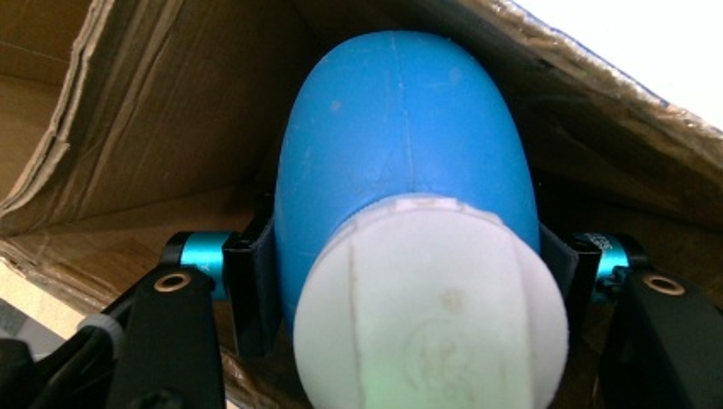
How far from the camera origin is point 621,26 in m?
0.210

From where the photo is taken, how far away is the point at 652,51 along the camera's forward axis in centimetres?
21.0

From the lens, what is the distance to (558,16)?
8.36 inches

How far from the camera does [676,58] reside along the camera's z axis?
0.209 m

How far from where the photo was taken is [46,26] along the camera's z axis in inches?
6.58
